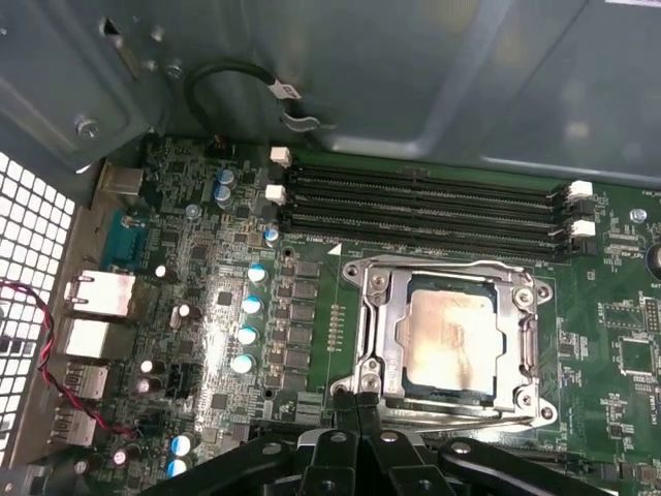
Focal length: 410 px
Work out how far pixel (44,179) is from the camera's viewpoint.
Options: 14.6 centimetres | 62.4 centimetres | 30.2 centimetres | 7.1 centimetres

14.6 centimetres

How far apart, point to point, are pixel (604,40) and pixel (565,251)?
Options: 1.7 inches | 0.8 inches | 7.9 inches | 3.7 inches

3.7 inches

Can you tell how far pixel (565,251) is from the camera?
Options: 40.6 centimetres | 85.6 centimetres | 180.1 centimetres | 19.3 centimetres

19.3 centimetres

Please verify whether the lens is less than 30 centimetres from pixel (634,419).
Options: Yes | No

Yes

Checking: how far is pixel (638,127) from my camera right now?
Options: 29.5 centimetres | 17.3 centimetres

17.3 centimetres

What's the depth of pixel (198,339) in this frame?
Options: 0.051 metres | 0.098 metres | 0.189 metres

0.189 metres

